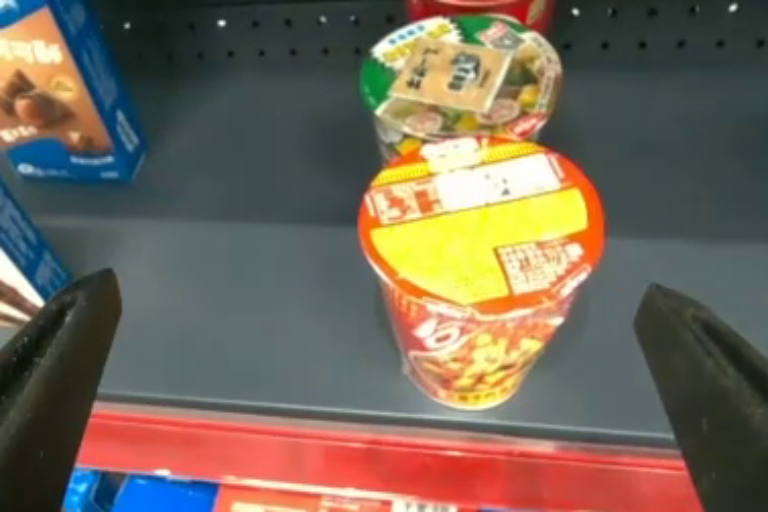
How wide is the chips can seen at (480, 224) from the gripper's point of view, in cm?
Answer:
8.7 centimeters.
